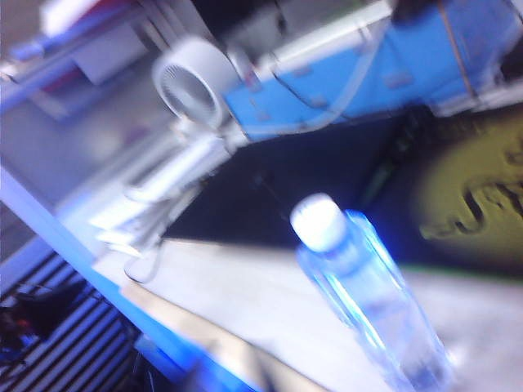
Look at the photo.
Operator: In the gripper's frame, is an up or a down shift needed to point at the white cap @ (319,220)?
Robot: Move down.
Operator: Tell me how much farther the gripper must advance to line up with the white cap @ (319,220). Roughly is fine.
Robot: Estimated 13 cm.
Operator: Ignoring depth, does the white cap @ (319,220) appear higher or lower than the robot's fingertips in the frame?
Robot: The white cap @ (319,220) is higher in the frame.
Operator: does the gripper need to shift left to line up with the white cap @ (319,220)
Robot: Nope.
